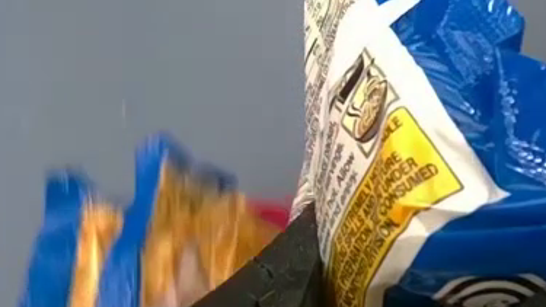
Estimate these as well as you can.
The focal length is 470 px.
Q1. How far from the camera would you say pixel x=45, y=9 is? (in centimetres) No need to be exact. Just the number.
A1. 34

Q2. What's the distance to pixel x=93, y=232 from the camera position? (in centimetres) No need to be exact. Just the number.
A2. 17

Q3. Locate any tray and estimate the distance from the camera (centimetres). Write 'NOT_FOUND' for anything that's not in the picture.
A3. NOT_FOUND

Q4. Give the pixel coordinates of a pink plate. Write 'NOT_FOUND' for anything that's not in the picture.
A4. NOT_FOUND

